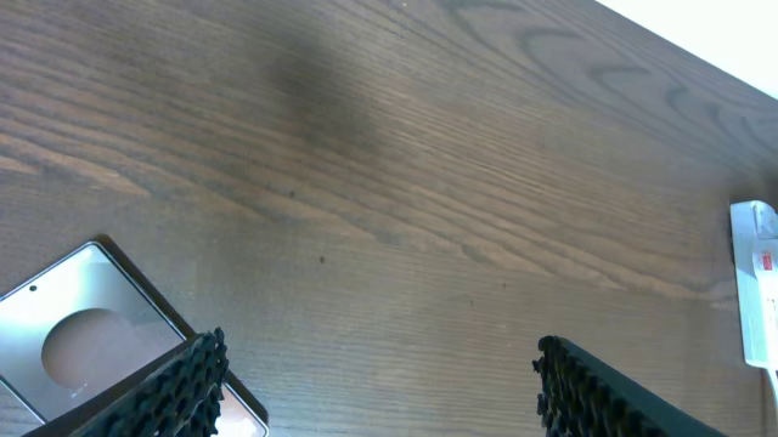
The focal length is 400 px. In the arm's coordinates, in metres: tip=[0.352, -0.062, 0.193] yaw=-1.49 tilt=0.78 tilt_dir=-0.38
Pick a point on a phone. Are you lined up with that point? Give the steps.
Phone: at (90, 323)
Where the gripper would land, going straight down: (272, 325)
Gap right in the picture ≈ -0.104 m
Gap up in the picture ≈ 0.001 m
Picture right, in the arm's axes = (cos(yaw), sin(yaw)) = (cos(-1.49), sin(-1.49)) = (0.081, -0.997)
Picture up, in the arm's axes = (-sin(yaw), cos(yaw)) = (0.997, 0.081)
Move = gap right * picture right + gap up * picture up = -0.104 * (0.081, -0.997) + 0.001 * (0.997, 0.081) = (-0.007, 0.104) m
Target = tip + move = (0.352, -0.062) + (-0.007, 0.104) = (0.345, 0.042) m
Distance to move = sqrt((-0.007)^2 + 0.104^2) = 0.104 m
Lined up (within 0.02 m)? 0.104 >= 0.02, so no
